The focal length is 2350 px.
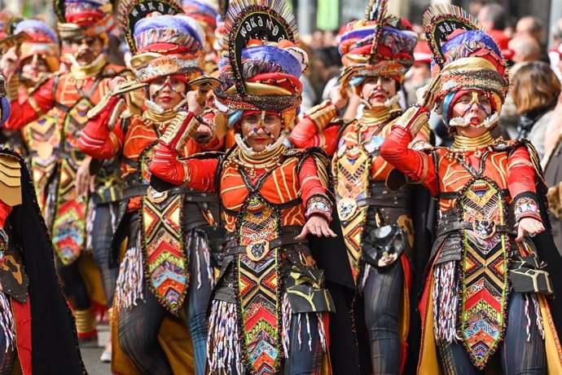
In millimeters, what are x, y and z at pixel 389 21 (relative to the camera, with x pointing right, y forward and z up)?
(666, 14406, 1015)

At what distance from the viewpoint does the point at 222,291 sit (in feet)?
38.1

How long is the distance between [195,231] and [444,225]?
183 centimetres

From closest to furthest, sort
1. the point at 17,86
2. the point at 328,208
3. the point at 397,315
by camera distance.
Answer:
the point at 328,208, the point at 397,315, the point at 17,86

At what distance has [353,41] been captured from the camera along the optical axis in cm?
1437

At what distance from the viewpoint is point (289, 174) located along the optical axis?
458 inches

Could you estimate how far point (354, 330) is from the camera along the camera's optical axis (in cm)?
1190

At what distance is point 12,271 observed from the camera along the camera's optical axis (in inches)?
439

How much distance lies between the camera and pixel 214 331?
1157cm

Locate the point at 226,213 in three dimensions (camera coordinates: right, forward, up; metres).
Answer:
(-0.28, 11.80, -0.13)

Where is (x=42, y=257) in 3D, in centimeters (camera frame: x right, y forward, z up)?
(-117, 1155, -34)

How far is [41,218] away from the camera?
1170 centimetres

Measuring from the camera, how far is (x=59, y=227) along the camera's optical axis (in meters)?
17.0

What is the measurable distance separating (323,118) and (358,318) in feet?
4.36

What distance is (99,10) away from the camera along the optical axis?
16.7m

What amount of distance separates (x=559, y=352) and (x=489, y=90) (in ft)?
4.96

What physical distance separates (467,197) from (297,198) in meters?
0.99

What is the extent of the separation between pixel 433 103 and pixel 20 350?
2.70m

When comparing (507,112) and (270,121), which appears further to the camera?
(507,112)

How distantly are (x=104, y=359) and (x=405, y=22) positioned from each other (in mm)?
3511

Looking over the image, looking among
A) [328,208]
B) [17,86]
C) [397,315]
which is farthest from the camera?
[17,86]

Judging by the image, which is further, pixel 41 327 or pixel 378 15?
pixel 378 15

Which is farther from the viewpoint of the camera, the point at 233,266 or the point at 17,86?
the point at 17,86
